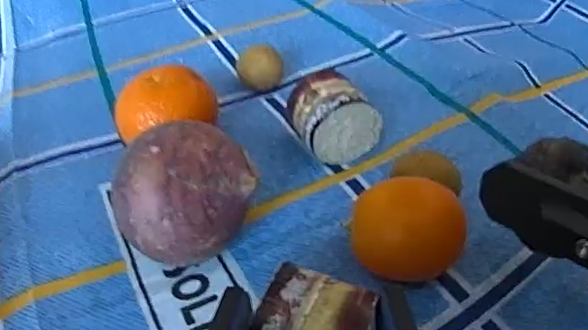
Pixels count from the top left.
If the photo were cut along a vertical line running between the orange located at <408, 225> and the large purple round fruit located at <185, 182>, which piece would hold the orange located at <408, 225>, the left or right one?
Right.
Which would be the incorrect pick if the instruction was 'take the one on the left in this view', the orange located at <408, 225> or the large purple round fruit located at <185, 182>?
The orange.
